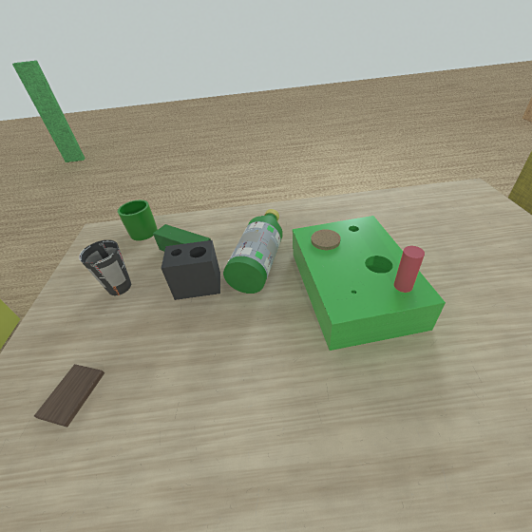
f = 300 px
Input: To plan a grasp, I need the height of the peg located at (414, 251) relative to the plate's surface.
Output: 60 millimetres
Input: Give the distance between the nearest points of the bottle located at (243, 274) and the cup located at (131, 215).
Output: 217 millimetres
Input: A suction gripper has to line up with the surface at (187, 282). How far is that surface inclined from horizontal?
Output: 90°
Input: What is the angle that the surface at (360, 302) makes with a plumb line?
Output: 90°
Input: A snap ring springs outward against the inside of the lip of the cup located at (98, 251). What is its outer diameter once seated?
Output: 56 millimetres
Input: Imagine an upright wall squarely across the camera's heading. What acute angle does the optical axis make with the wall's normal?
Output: 42°
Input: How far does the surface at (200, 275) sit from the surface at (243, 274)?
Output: 68 millimetres
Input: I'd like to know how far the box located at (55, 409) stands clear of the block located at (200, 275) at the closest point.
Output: 146 millimetres
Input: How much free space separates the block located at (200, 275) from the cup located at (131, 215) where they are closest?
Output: 157 millimetres
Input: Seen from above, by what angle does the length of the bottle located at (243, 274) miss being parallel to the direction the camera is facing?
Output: 19°
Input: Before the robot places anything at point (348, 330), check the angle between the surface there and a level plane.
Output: 90°
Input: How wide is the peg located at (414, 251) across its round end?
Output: 24 millimetres
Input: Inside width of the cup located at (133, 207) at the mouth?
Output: 54 millimetres
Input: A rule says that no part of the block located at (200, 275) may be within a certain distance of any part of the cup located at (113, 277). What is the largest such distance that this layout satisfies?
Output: 75 millimetres
